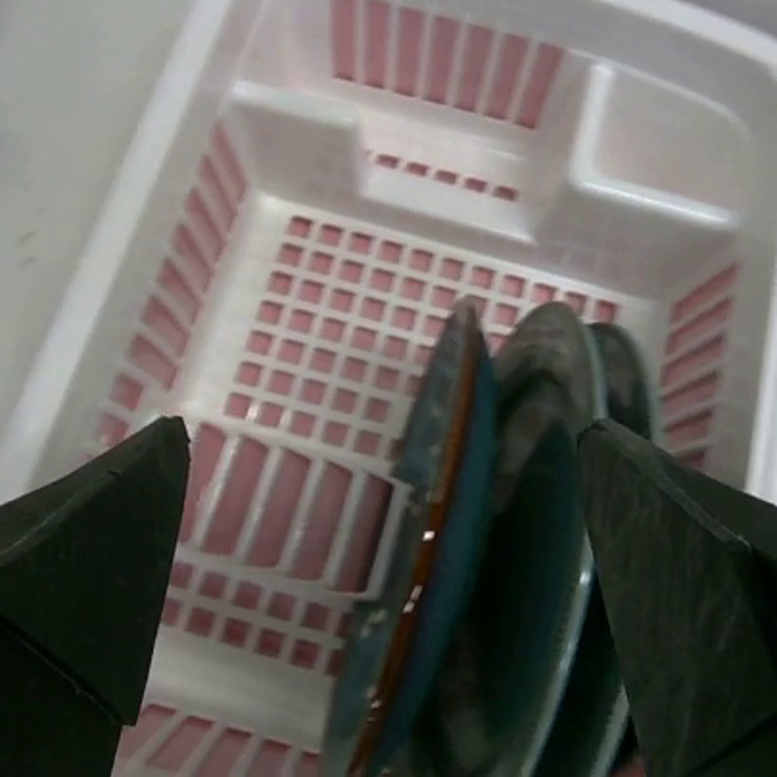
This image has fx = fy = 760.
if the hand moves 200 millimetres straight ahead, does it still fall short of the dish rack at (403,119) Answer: Yes
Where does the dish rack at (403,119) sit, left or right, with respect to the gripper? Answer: Right
